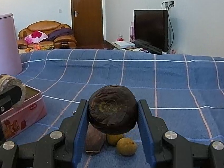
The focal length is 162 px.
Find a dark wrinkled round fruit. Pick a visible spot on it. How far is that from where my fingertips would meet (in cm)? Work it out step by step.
Where the fingertips would meet: at (112, 106), depth ≈ 12.9 cm
Dark wrinkled round fruit: at (112, 108), depth ≈ 10.7 cm
Ahead = object depth − fingertip depth = 10.7 − 12.9 = -2.2 cm
Right of the fingertips ≈ -0.1 cm
Down from the fingertips ≈ -0.5 cm
Total distance = √(ahead² + right² + down²) = √((-2.2)² + (-0.1)² + (-0.5)²) = 2.3 cm
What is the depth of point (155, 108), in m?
0.301
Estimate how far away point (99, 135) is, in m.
0.195
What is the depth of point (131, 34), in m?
2.497
